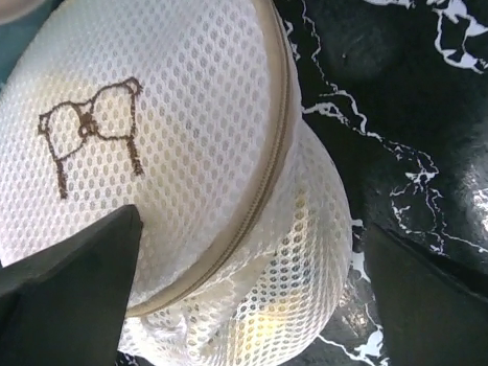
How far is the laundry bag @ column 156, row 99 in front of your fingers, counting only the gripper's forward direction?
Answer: ~37 millimeters
